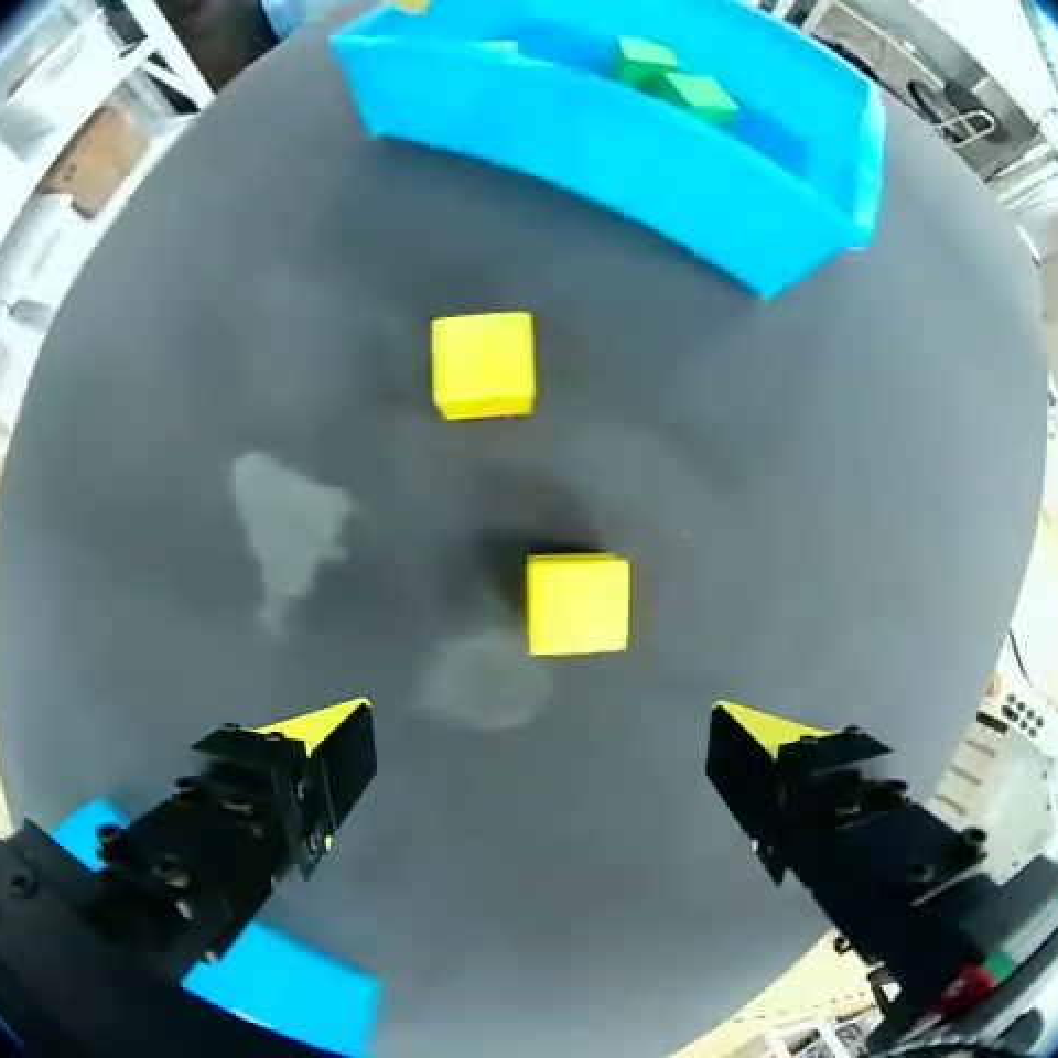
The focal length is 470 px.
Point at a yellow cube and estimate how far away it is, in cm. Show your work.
Pixel: (578, 594)
Edge pixels: (527, 603), (629, 603)
Apparent size = 629 − 527 = 102 px
Real size ≈ 3.3 cm
Depth = focal length × real size / apparent size = 470 × 3.3 / 102 = 15.2 cm
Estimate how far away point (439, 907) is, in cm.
17.9
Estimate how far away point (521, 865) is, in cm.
18.1
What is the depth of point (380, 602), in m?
0.172
